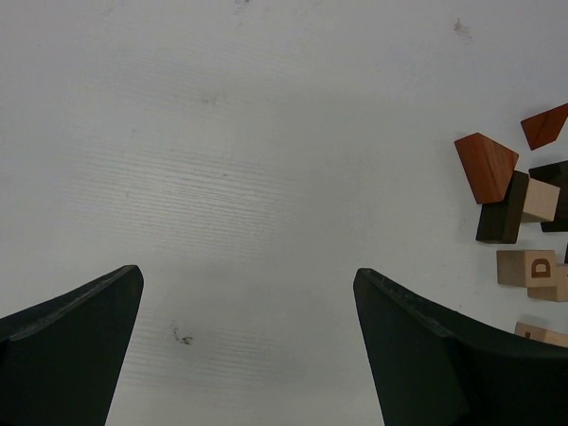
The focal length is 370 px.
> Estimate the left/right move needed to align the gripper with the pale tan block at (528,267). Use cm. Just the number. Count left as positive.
-22.1
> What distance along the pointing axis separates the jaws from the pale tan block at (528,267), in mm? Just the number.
86
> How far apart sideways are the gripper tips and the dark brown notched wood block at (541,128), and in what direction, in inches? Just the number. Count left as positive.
-9.8
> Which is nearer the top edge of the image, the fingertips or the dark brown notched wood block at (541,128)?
the dark brown notched wood block at (541,128)
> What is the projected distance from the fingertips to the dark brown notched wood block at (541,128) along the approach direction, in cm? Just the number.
19.3
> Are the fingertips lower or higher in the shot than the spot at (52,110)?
lower
